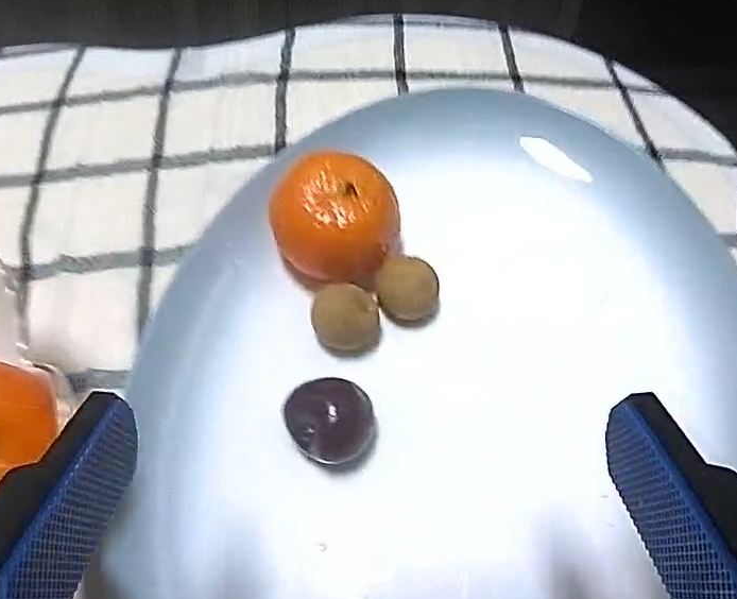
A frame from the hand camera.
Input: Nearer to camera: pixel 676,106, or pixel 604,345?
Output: Pixel 604,345 is nearer.
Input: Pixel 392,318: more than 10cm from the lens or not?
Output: yes
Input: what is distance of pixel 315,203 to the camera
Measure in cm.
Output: Close to 22.2cm.
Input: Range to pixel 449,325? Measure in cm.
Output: Maybe 24.2cm.
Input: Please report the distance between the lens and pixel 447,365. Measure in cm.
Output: Roughly 23.3cm from the viewpoint.
